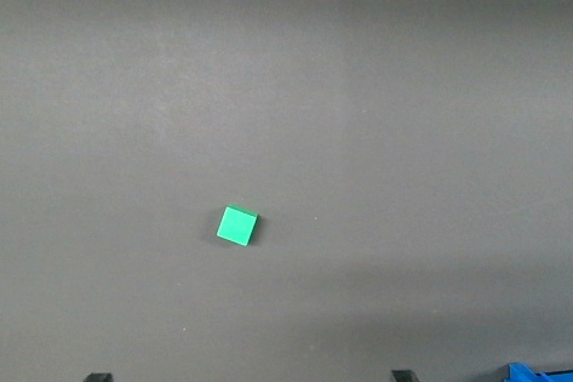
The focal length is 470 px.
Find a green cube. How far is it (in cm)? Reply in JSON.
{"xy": [238, 223], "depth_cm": 54.5}
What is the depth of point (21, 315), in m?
0.580
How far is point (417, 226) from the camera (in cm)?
56.2
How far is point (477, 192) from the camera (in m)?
0.556
